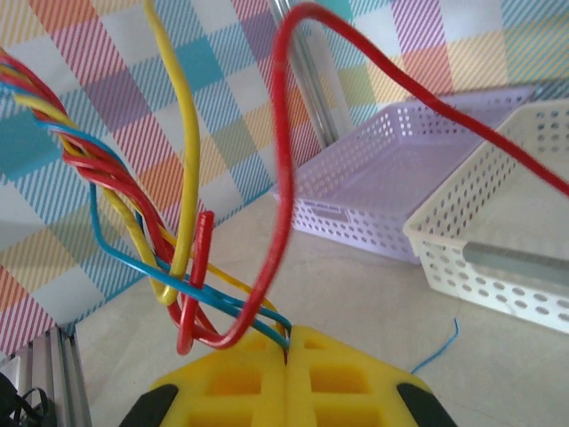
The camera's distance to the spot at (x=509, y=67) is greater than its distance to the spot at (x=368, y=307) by 148mm.
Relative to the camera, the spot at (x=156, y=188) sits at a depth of 696mm.
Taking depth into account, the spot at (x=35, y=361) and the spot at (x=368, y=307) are 535mm apart.
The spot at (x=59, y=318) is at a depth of 635mm.
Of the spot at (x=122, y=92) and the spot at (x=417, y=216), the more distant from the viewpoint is the spot at (x=122, y=92).
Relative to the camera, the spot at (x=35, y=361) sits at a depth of 552mm.
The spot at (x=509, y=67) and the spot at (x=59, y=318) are 867mm apart.
